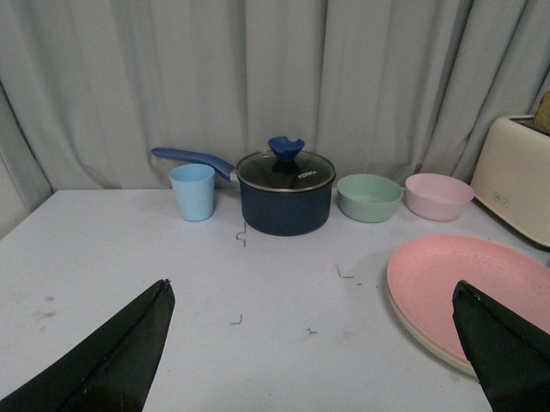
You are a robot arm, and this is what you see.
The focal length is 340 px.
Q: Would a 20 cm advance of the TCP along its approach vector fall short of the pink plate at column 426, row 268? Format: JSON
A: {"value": true}
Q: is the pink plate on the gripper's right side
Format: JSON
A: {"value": true}
